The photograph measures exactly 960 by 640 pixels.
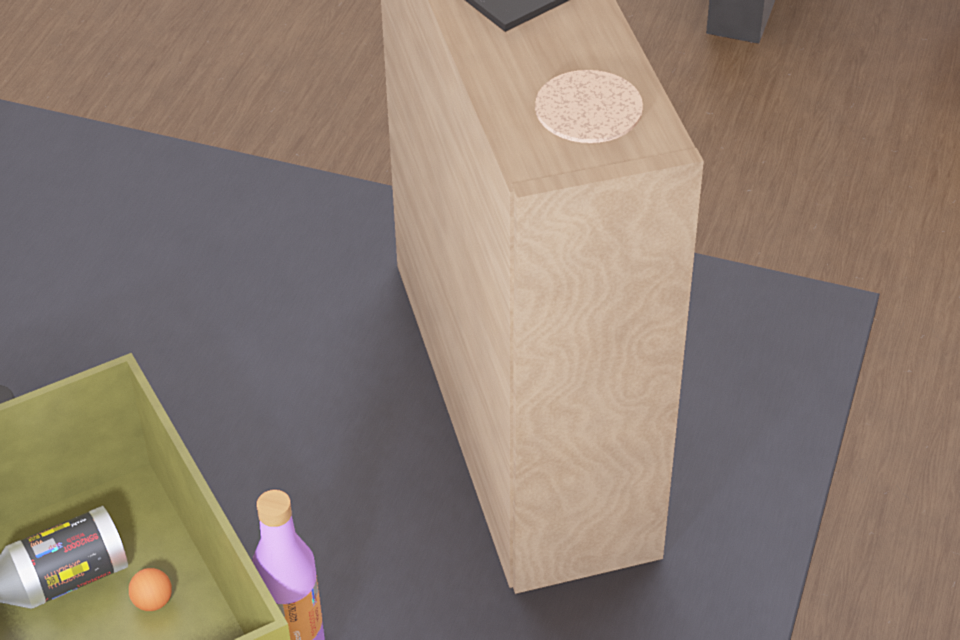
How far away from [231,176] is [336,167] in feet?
4.10

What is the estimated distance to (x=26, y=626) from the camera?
1.85 meters

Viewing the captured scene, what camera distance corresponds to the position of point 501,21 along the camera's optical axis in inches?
63.90

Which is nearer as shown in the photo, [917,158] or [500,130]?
[500,130]

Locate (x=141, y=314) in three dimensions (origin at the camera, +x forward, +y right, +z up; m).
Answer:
(2.154, -0.397, 0.006)

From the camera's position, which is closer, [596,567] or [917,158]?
[596,567]

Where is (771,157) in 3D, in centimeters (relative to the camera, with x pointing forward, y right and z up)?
(356.8, 56.7, 31.6)

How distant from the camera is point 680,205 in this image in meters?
1.53

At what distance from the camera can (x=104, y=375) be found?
1871 mm

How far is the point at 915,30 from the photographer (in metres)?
3.84

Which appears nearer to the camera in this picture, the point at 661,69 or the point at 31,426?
the point at 31,426

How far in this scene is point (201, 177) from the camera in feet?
7.60

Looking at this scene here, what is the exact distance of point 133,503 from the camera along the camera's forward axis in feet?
6.42

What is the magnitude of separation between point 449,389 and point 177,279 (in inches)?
15.69

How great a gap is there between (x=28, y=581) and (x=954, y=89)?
96.75 inches

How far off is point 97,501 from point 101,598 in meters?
0.13

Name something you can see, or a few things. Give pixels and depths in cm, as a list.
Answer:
- ball [150,589]: 183.4 cm

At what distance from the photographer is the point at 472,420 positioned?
1895 mm
